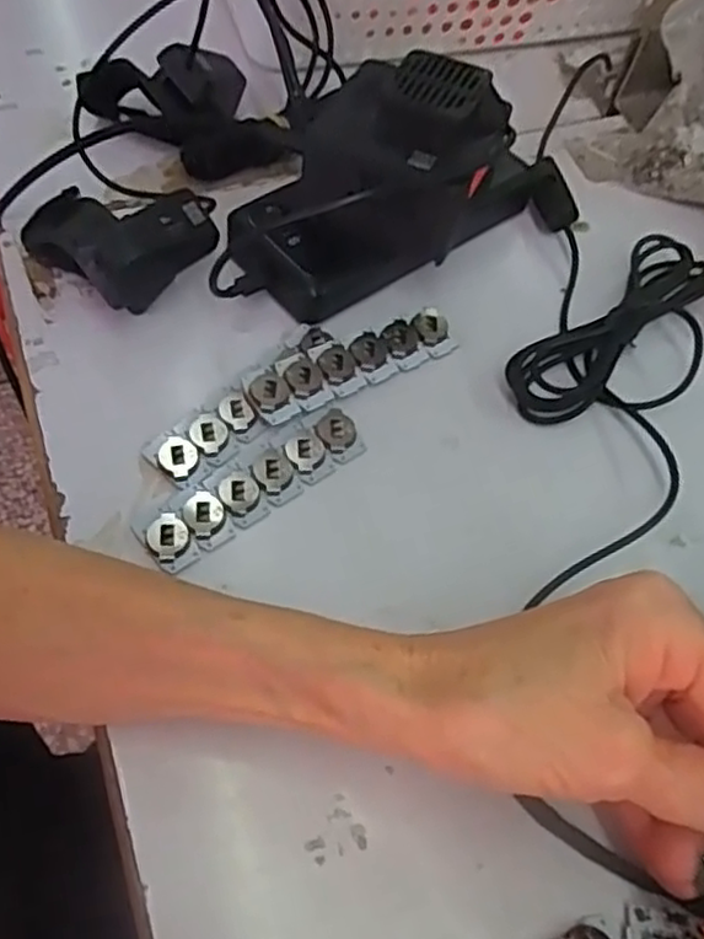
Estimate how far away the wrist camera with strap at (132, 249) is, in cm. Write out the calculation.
Edges: (20, 238), (217, 245)
Actual size: about 9.6 cm
Size in pixels = sqrt((217 - 20)^2 + (245 - 238)^2) = 197 px
Focal length: about 790 px
Depth = focal length * actual size / size in pixels = 790 * 9.6 / 197 = 38.5 cm
